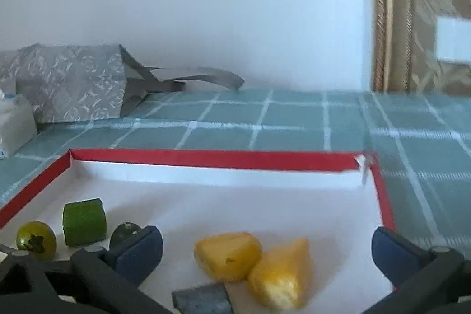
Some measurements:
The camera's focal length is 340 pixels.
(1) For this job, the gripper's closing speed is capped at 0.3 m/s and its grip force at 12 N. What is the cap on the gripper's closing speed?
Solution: The gripper's closing speed is capped at 0.3 m/s.
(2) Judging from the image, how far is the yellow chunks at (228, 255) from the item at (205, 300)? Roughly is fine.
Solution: 45 mm
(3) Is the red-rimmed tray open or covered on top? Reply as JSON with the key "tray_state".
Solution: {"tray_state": "open"}
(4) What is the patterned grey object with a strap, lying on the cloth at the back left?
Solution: A grey bag
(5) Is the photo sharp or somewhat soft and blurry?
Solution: Somewhat soft and blurry
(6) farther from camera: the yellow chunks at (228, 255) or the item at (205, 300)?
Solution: The yellow chunks
